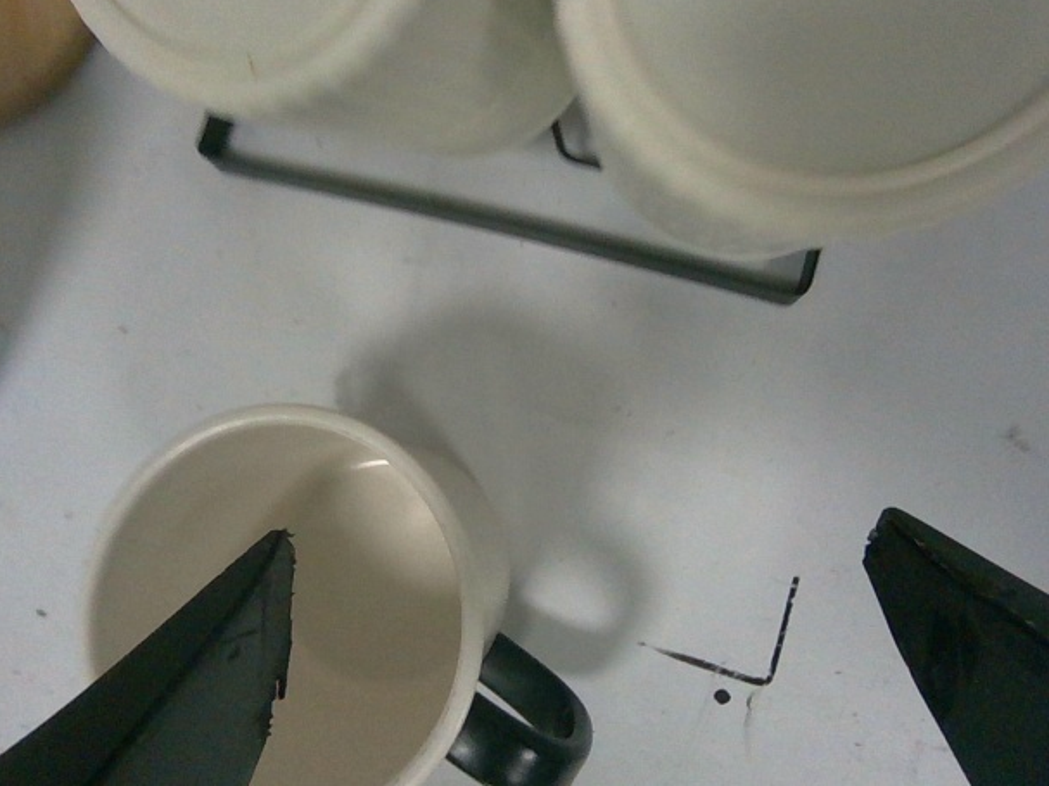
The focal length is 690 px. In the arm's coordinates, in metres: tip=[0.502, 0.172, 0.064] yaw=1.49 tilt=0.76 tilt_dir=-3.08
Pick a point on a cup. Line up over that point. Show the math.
Cup: pixel (401, 553)
Where the gripper would land: (570, 538)
Gap right in the image ≈ -0.057 m
Gap up in the image ≈ -0.006 m
Image right, in the arm's axes = (cos(yaw), sin(yaw)) = (cos(1.49), sin(1.49)) = (0.081, 0.997)
Image up, in the arm's axes = (-sin(yaw), cos(yaw)) = (-0.997, 0.081)
Move = gap right × image right + gap up × image up = -0.057 × (0.081, 0.997) + (-0.006) × (-0.997, 0.081) = (0.001, -0.057) m
Goal = tip + move = (0.502, 0.172) + (0.001, -0.057) = (0.503, 0.115) m
Distance to move = √(0.001² + (-0.057)²) = 0.057 m
Lined up before the move (within 0.02 m)? 0.057 ≥ 0.02, so no
